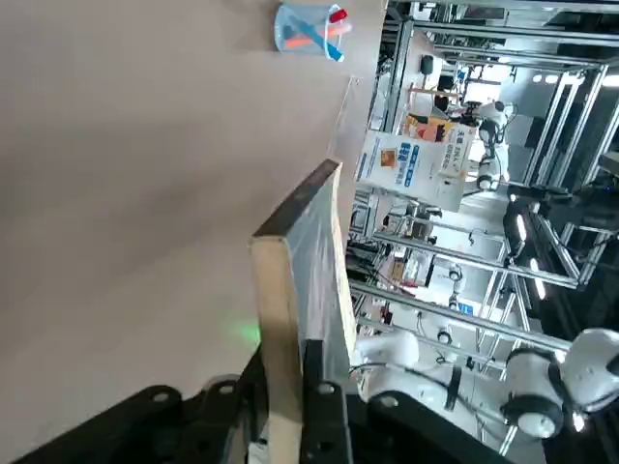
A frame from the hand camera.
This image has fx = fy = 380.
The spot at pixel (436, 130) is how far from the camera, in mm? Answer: 1161 millimetres
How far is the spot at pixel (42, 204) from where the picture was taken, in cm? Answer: 35.3 centimetres
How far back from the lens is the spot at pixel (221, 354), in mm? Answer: 785 millimetres
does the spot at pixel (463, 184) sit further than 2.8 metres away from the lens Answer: No
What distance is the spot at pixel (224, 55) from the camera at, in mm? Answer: 554 millimetres
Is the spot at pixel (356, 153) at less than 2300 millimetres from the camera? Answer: Yes
